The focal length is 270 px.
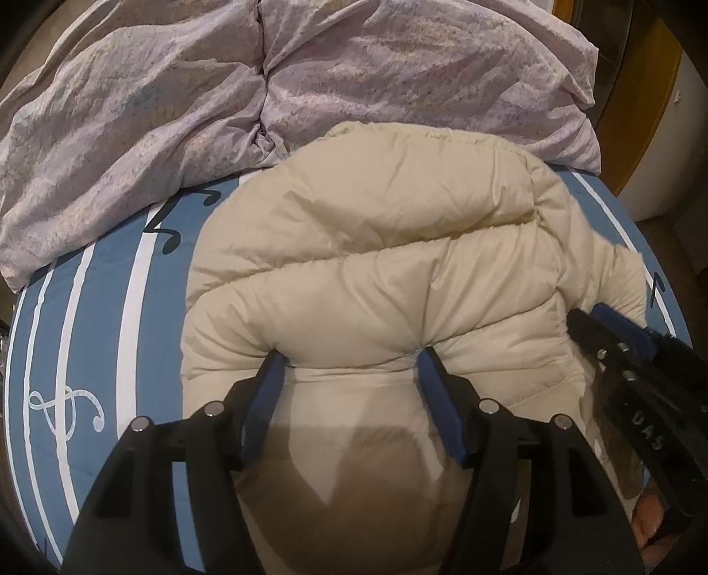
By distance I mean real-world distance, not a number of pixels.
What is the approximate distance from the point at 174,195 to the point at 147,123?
0.349 feet

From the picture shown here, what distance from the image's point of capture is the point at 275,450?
0.094 m

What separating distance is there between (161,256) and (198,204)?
0.250ft

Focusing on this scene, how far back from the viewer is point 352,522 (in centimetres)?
7.7

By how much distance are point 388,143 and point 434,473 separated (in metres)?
0.145

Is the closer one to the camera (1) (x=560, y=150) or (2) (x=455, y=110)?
(2) (x=455, y=110)

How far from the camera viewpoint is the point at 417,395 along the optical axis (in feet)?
0.357

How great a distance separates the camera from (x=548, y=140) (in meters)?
0.267

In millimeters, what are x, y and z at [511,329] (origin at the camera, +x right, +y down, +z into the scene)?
(70, 18, 105)

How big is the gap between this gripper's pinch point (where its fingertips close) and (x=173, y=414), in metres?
0.150

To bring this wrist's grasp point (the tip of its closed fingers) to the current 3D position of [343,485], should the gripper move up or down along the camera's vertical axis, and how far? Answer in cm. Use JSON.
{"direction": "down", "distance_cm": 4.3}

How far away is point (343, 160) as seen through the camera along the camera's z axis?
11.0cm

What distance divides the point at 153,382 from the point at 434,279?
0.220 metres

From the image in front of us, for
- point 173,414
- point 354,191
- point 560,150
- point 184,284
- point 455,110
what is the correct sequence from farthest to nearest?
point 560,150 > point 455,110 > point 184,284 > point 173,414 > point 354,191

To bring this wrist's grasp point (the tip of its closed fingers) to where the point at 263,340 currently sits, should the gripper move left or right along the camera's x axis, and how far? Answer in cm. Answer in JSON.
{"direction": "left", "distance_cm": 3.7}

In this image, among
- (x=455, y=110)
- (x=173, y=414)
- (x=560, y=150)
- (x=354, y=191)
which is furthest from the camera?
(x=560, y=150)

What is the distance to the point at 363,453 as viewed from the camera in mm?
96

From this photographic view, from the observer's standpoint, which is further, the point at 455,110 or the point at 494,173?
the point at 455,110

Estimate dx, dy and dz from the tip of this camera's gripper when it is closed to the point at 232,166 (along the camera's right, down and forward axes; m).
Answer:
(-0.138, -0.175, 0.138)

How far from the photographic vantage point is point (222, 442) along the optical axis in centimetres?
6.5

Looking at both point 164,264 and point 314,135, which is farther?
point 314,135

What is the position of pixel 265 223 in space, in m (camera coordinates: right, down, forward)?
(-0.037, -0.028, 0.108)

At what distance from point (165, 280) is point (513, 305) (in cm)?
27.4

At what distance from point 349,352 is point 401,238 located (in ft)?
0.167

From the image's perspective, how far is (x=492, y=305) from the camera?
0.347 ft

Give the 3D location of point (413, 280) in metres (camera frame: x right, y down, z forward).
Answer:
(0.024, -0.003, 0.104)

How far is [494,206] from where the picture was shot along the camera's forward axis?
0.345 ft
